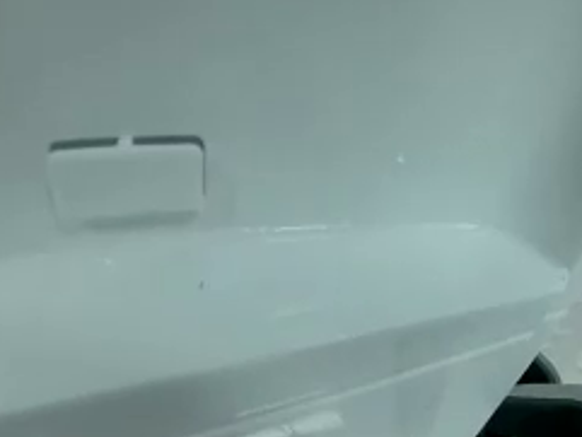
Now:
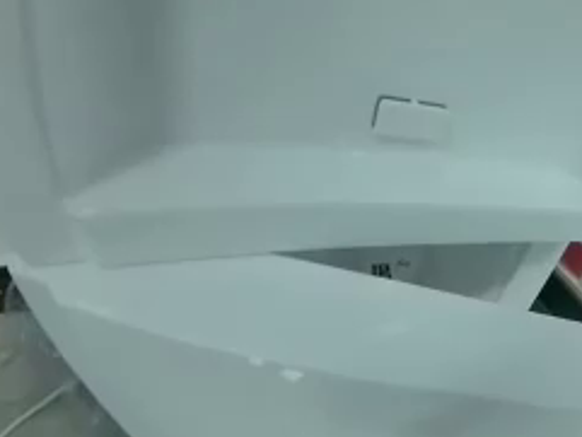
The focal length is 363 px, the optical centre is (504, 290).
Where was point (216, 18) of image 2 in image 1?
out of view
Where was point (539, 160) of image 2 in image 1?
[429, 215]
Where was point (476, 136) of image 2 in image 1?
[291, 190]
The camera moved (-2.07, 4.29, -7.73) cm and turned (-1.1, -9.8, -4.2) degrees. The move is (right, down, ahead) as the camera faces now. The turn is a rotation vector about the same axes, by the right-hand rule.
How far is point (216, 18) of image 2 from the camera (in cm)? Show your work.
Same point in image 1: out of view, so can't triangulate
Estimated depth ~ 7.8 cm
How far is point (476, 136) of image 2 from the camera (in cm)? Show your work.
Same point in image 1: (291, 190)
Lens distortion: too large to triangulate
Estimated depth ~ 15.8 cm
